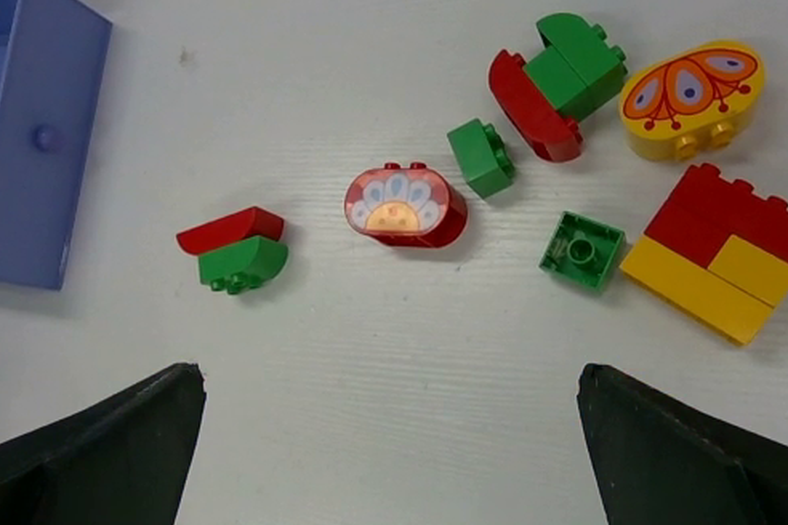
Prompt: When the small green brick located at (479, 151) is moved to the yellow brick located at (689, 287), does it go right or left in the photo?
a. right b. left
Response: a

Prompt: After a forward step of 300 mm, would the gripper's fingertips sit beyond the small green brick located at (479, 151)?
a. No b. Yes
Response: b

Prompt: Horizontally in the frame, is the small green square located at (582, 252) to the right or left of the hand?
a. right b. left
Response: a

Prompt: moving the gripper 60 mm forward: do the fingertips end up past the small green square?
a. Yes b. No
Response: b

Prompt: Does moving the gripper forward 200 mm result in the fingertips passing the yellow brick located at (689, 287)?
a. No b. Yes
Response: b

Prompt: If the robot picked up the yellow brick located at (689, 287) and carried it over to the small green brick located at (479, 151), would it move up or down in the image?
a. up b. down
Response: a

